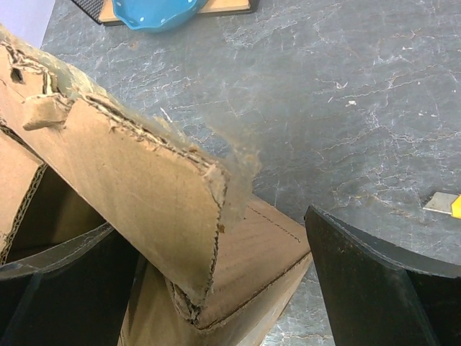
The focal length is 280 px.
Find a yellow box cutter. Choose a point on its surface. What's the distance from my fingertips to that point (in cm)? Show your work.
Where the fingertips would meet: pixel (225, 213), depth ≈ 14.9 cm
Yellow box cutter: pixel (445, 203), depth ≈ 24.4 cm
Ahead = object depth - fingertip depth = 24.4 - 14.9 = 9.5 cm
Right of the fingertips ≈ 19.2 cm
Down from the fingertips ≈ 0.5 cm
Distance = √(ahead² + right² + down²) = √(9.5² + 19.2² + 0.5²) = 21.4 cm
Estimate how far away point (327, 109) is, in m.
0.310
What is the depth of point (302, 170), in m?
0.307
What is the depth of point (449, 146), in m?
0.258
